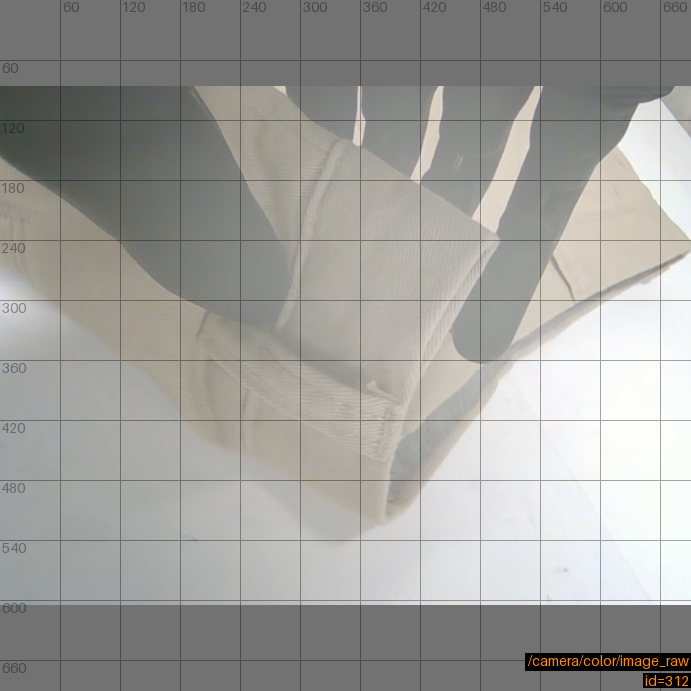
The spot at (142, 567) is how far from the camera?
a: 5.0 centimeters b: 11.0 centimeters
b
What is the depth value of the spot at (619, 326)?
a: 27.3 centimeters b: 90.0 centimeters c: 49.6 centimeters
a
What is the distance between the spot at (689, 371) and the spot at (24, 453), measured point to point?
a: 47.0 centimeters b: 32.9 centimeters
b
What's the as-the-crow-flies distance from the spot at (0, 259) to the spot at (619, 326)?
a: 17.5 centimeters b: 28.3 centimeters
b
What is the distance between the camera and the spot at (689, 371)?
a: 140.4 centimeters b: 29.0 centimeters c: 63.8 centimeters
b
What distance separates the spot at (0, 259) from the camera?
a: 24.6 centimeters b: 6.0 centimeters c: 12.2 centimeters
c
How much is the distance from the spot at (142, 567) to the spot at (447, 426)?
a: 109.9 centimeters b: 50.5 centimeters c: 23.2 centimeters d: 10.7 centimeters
d
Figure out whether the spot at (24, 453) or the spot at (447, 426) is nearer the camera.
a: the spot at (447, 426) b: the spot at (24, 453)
b
